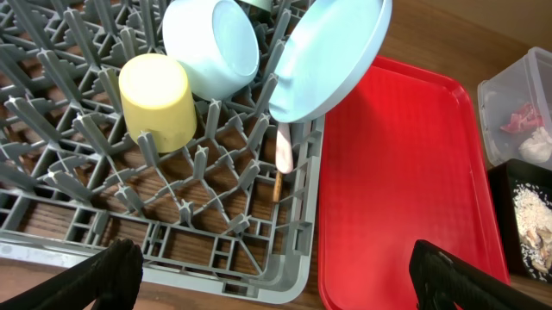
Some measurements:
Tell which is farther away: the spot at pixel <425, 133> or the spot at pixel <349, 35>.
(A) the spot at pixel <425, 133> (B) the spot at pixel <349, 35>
A
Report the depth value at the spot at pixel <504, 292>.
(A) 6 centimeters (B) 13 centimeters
A
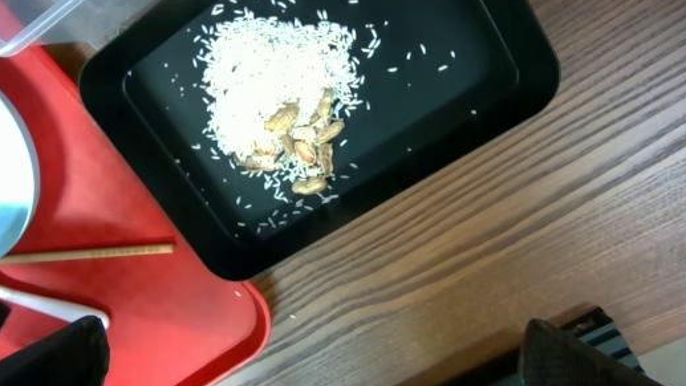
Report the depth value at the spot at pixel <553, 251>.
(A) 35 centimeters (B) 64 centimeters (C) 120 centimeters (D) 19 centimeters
A
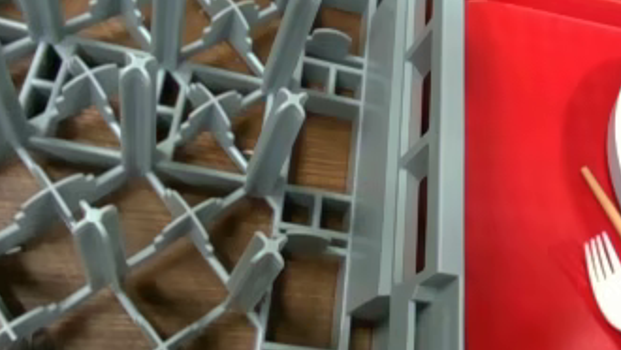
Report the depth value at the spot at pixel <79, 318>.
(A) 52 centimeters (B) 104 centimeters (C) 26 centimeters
C
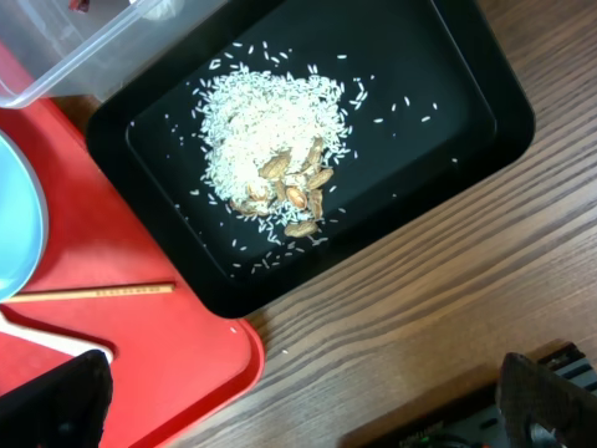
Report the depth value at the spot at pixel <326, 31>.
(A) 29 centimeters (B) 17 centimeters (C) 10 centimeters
A
